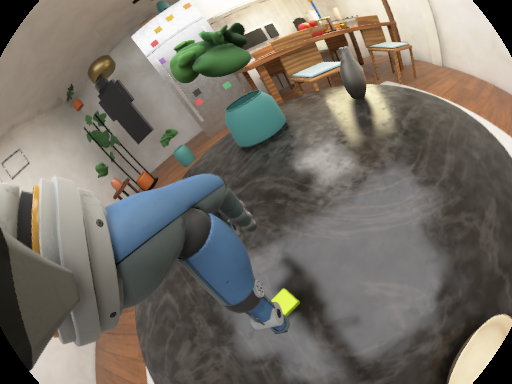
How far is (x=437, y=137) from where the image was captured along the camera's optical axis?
27.8 cm

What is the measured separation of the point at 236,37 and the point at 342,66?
0.435 meters

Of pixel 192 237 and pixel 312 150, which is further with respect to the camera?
pixel 312 150

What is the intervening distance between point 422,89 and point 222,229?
2340 millimetres

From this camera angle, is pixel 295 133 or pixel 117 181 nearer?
pixel 295 133

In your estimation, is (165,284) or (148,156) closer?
(165,284)

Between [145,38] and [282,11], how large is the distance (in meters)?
2.571

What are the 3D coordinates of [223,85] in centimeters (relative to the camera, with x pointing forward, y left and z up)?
(235.9, 51.1, 167.5)

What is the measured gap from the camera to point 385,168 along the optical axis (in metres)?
0.335

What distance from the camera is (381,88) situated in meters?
0.555

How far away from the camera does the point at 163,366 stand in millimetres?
243

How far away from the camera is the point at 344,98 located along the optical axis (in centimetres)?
64.0

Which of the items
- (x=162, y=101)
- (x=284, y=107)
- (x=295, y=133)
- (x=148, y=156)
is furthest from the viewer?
(x=148, y=156)

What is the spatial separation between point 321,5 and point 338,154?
434.9 cm

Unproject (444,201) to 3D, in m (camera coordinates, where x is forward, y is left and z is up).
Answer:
(0.202, -0.381, -0.019)

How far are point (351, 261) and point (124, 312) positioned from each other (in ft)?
6.689

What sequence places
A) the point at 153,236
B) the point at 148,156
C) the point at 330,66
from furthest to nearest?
the point at 148,156, the point at 330,66, the point at 153,236

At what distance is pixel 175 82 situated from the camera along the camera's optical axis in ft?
6.897

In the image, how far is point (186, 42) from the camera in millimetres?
485

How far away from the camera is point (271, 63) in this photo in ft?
6.512

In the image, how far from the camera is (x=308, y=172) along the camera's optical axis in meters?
0.463

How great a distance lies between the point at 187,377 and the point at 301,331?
0.300m

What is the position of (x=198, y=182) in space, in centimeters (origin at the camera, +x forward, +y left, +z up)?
(14.5, 5.0, 0.8)
